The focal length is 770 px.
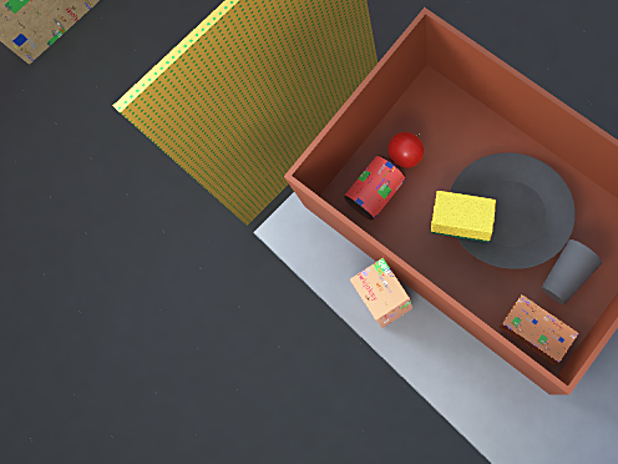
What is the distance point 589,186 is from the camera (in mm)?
1464

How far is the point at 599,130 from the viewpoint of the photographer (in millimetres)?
1267

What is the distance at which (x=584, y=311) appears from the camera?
4.648ft

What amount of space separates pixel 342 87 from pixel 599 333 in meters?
1.159

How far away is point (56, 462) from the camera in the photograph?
7.747 ft

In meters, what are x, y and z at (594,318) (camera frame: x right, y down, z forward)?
(0.544, 0.166, 1.411)

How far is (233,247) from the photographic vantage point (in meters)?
2.411

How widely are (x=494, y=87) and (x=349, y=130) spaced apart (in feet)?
0.943

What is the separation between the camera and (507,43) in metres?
2.405

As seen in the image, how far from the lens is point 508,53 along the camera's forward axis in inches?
94.40

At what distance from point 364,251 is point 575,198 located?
0.429m

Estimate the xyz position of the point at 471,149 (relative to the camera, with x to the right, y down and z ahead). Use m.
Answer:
(0.328, -0.168, 1.519)

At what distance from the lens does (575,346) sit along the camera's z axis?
1407 mm

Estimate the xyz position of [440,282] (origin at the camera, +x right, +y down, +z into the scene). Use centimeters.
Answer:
(25.5, 9.8, 147.4)

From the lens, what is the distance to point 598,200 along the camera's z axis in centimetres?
145.5

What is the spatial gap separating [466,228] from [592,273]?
0.254m
